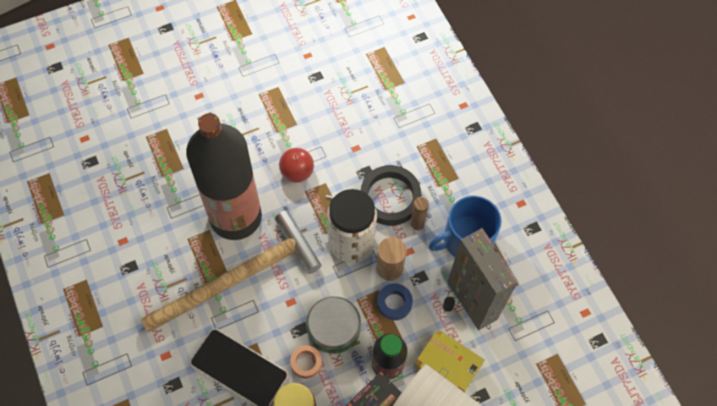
Along the camera's viewing axis, the spot at (694, 299) is 2.3 m out.
Judging by eye, the spot at (117, 64) is 1.6 m from the camera.
The estimated depth of the jar at (352, 225) from the camera is 1.3 m.
From where the picture was taken, the box at (481, 279) is about 1.2 m away.
The scene depth at the spot at (322, 142) is 1.5 m.
